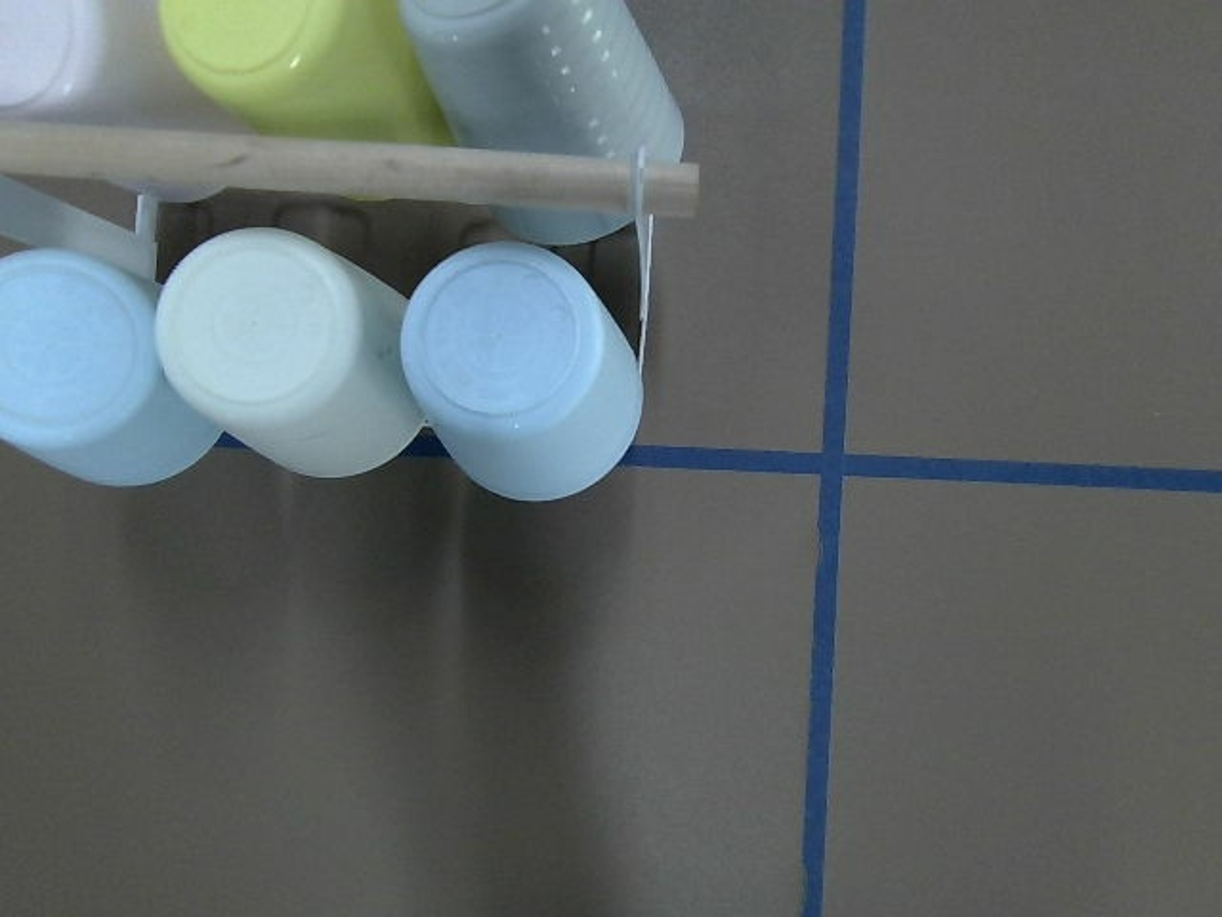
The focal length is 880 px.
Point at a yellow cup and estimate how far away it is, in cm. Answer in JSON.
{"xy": [302, 67], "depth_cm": 24.2}
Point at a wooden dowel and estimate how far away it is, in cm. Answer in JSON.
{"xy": [73, 151], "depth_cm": 22.9}
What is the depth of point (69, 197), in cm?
40.4
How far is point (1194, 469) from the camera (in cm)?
39.3
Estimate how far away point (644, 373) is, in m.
0.400
